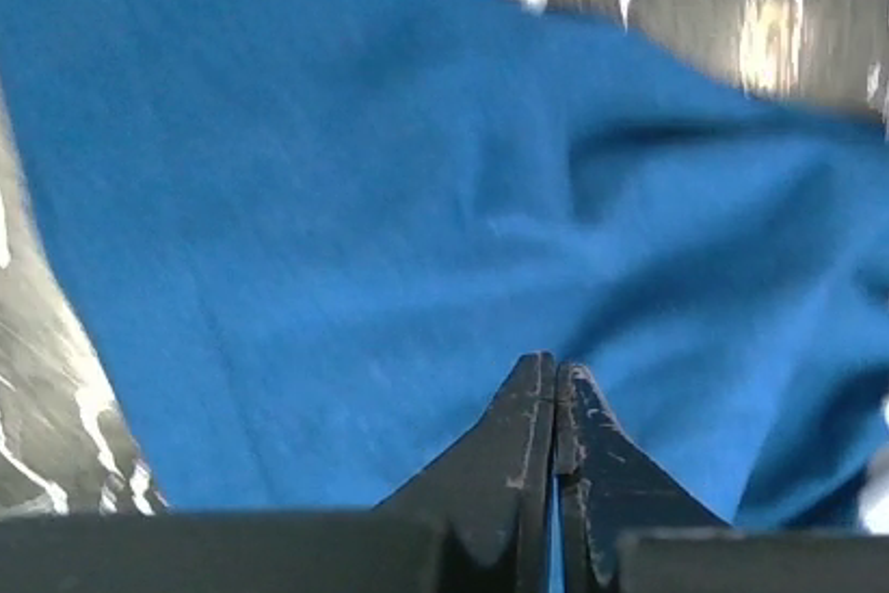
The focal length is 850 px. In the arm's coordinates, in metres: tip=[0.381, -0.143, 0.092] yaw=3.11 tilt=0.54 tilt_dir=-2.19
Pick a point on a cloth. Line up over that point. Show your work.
Cloth: pixel (332, 180)
Where the gripper would land: (466, 225)
Offset right in the picture ≈ -0.032 m
Offset up in the picture ≈ 0.015 m
Picture right, in the arm's axes = (cos(yaw), sin(yaw)) = (cos(3.11), sin(3.11)) = (-1.000, 0.032)
Picture up, in the arm's axes = (-sin(yaw), cos(yaw)) = (-0.032, -1.000)
Move = offset right × picture right + offset up × picture up = -0.032 × (-1.000, 0.032) + 0.015 × (-0.032, -1.000) = (0.032, -0.016) m
Target = tip + move = (0.381, -0.143) + (0.032, -0.016) = (0.413, -0.159) m
Distance to move = √(0.032² + (-0.016)²) = 0.036 m
Lined up to begin with (within 0.02 m)? 0.036 ≥ 0.02, so no
